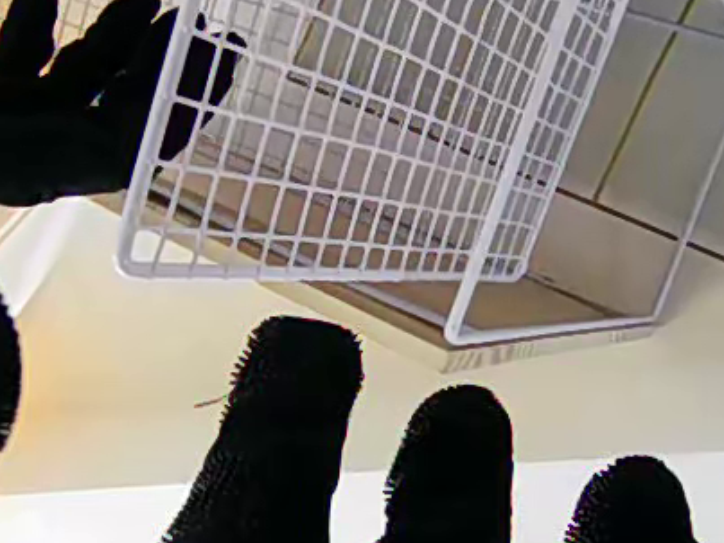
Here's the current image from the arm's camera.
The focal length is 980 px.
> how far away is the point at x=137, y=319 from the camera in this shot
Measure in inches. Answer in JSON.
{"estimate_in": 27.5}
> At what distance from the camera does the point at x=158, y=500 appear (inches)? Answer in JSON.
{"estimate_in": 25.9}
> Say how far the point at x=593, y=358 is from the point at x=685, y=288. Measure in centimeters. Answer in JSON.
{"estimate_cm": 6.1}
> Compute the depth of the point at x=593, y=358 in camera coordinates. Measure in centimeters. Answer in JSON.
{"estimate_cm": 53.3}
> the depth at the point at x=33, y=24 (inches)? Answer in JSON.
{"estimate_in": 13.8}
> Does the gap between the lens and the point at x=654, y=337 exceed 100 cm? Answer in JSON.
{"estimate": false}
